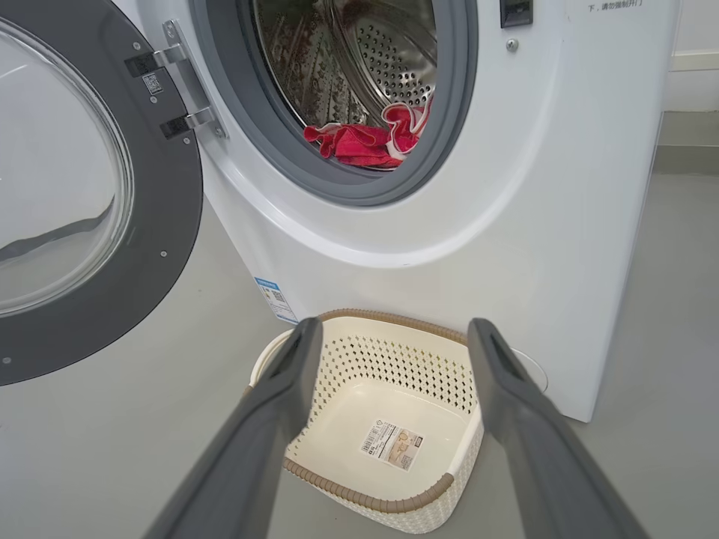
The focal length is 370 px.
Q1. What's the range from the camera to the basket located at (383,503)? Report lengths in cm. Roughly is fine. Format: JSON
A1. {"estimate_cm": 32}

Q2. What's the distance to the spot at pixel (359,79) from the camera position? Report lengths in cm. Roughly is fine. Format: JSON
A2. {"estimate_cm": 62}

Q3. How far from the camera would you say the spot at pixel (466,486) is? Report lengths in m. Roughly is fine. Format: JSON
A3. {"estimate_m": 0.43}

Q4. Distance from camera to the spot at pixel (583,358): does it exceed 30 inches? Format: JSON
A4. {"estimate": false}

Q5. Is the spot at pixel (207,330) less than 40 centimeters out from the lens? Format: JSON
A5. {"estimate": false}

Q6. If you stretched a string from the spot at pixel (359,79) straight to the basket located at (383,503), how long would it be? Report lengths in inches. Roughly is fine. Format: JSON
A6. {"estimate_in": 24}

